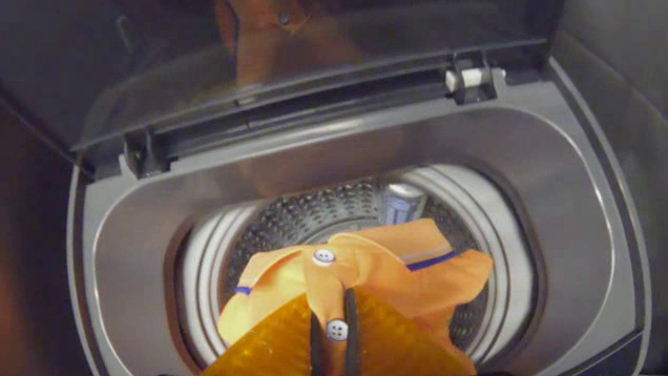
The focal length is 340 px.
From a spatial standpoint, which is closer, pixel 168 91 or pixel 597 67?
pixel 168 91

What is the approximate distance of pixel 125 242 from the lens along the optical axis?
0.213 m

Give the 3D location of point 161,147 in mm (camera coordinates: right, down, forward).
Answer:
(-113, -28, 200)

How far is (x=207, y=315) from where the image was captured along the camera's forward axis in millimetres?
230

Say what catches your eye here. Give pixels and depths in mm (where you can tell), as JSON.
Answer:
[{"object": "orange shirt", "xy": [380, 271]}, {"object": "top-loading washing machine", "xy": [569, 199], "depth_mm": 173}]

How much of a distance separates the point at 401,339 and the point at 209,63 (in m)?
0.176

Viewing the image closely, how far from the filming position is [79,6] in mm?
104

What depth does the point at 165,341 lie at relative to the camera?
0.663 feet

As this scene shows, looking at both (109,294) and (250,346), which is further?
(109,294)

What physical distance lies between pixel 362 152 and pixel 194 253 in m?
0.162

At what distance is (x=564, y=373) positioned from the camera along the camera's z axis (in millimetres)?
128

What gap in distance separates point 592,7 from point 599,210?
0.452m

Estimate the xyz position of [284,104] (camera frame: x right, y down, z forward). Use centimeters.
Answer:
(-3.0, -5.7, 19.5)

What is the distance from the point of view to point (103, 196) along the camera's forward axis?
0.665ft

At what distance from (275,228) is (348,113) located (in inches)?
4.62

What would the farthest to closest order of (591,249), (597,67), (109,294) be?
1. (597,67)
2. (109,294)
3. (591,249)

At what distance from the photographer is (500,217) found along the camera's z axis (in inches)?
8.72

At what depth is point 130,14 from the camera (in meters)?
0.121
